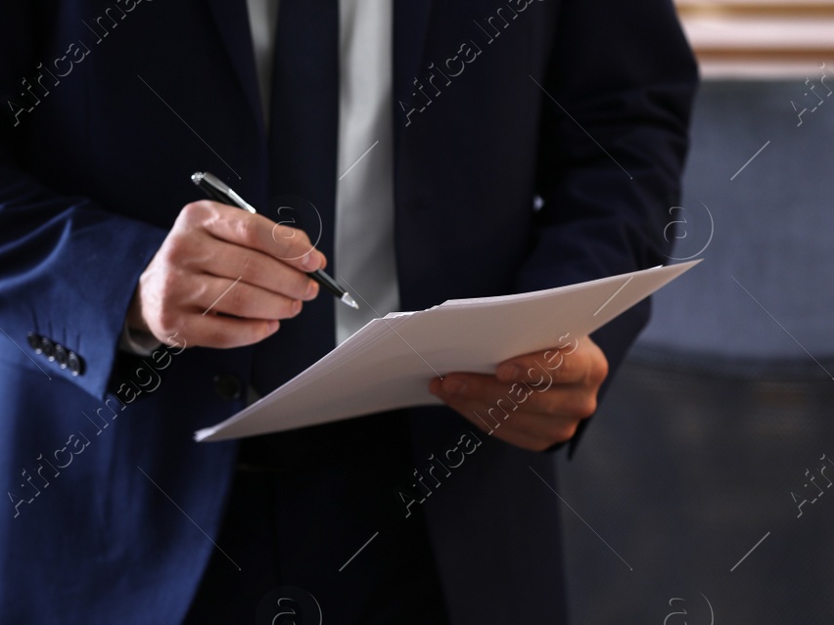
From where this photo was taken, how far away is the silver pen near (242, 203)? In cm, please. 130.8 cm.
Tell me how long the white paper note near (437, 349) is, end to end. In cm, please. 29.9 cm.
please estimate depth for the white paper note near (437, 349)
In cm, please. 126.0 cm.
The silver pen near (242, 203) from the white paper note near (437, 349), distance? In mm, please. 151 mm.
